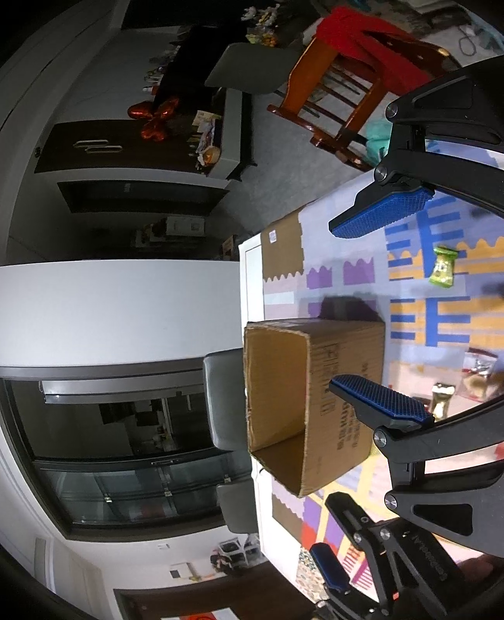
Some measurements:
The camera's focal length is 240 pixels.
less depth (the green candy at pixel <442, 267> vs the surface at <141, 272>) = green candy at pixel <442, 267>
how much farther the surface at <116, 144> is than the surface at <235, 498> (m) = 0.8
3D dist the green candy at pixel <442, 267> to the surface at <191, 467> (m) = 1.9
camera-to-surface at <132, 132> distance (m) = 1.6
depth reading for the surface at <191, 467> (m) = 1.4
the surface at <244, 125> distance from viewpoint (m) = 2.1
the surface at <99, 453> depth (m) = 2.5
